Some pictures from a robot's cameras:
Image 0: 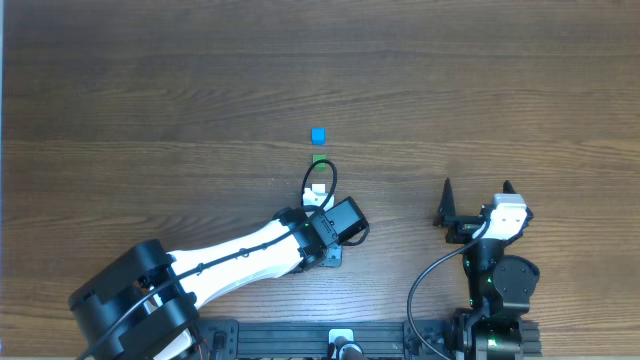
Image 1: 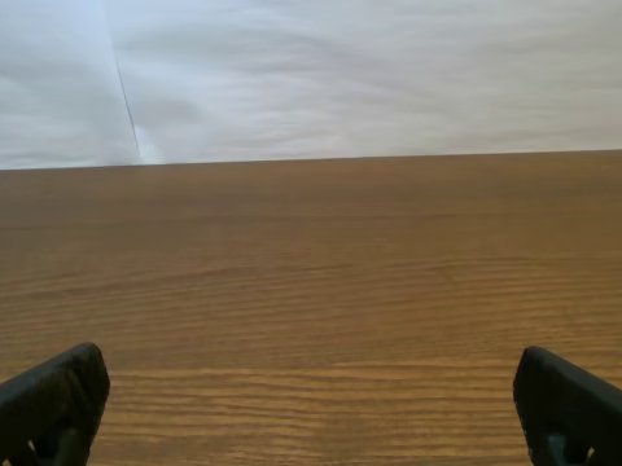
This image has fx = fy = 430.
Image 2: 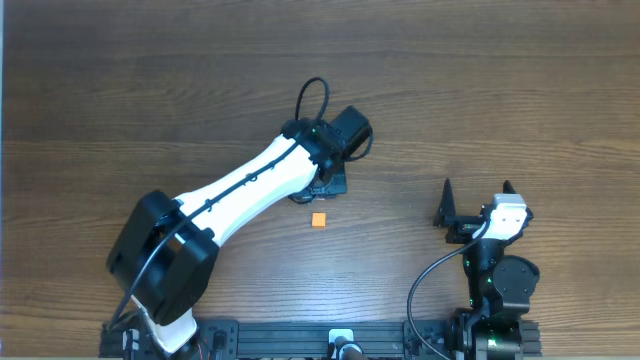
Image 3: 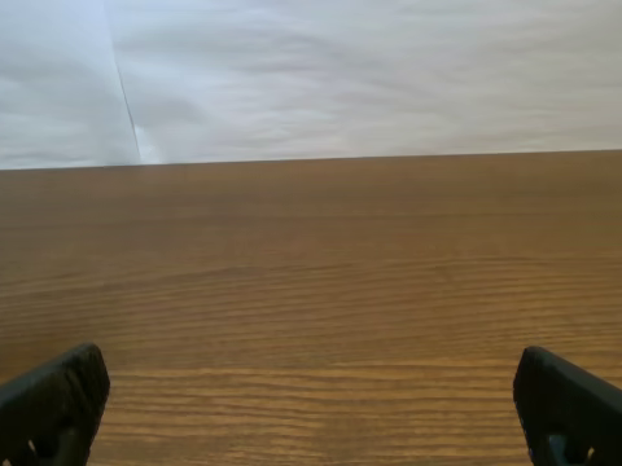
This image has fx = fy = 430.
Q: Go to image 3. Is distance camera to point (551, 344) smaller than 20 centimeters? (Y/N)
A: N
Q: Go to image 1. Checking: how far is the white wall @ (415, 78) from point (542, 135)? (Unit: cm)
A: The vector from the white wall @ (415, 78) to point (542, 135) has a length of 22.2 centimeters.
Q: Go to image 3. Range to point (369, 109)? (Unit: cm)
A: The camera depth at point (369, 109) is 61.4 centimeters.
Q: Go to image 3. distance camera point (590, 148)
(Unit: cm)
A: Point (590, 148) has a depth from the camera of 65.4 centimeters.
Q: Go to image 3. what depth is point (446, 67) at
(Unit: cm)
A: The camera depth at point (446, 67) is 58.3 centimeters.
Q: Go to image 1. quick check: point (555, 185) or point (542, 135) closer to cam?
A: Between point (555, 185) and point (542, 135), the lens is nearest to point (555, 185).
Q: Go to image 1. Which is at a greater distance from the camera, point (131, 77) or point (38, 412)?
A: Of the two, point (131, 77) and point (38, 412), the farther is point (131, 77).
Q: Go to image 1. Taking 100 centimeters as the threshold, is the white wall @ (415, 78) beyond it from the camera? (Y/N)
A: N
